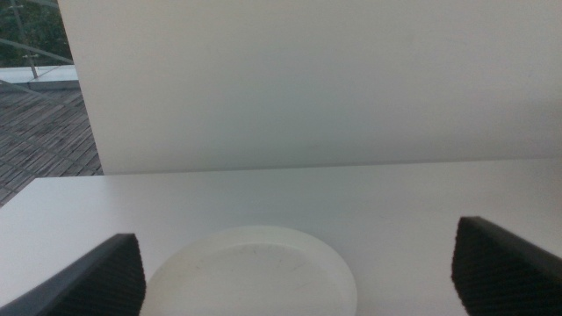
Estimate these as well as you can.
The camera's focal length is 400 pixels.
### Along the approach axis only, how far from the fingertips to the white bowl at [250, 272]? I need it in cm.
21.7 centimetres

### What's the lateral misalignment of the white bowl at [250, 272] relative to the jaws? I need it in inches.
Left: 1.3 inches

